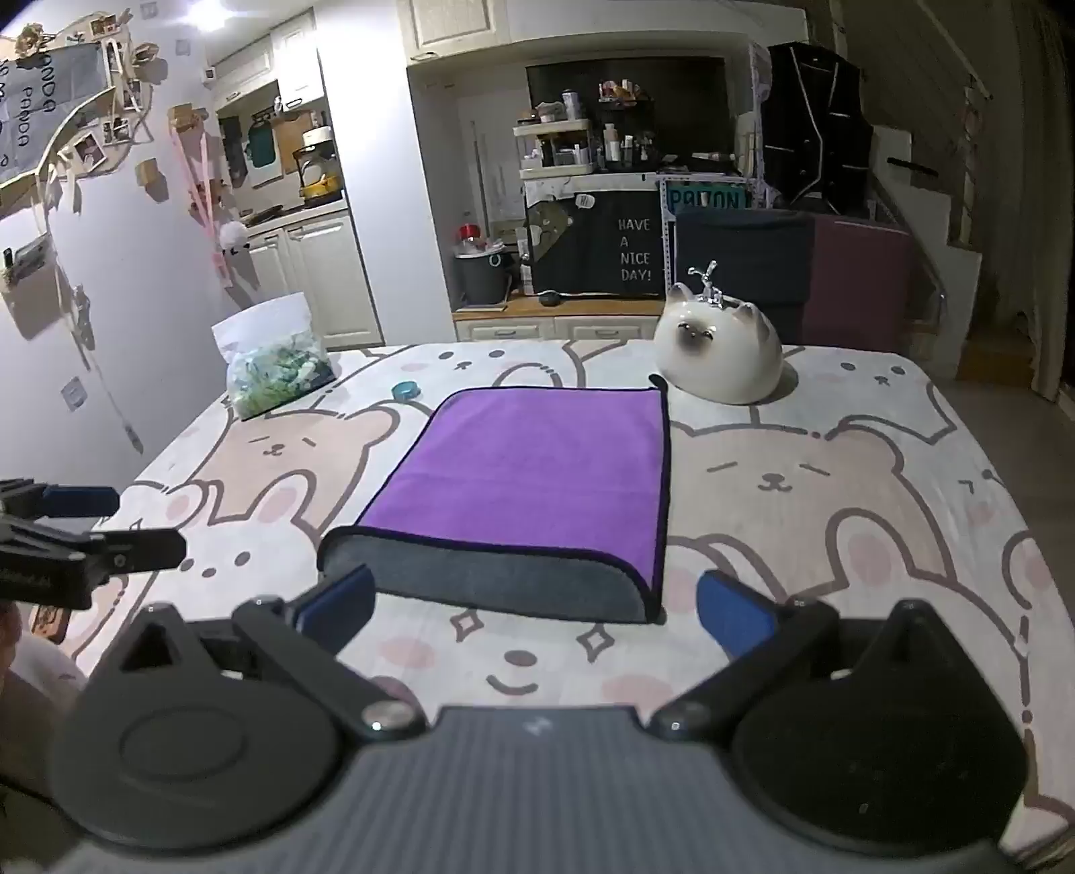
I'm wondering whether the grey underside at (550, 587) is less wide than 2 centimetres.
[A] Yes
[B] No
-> [B]
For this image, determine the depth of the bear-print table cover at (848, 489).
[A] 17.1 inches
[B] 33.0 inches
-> [A]
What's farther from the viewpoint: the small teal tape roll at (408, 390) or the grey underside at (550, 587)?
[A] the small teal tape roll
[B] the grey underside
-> [A]
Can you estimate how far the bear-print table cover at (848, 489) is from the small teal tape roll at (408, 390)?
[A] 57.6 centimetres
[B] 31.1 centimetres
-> [A]
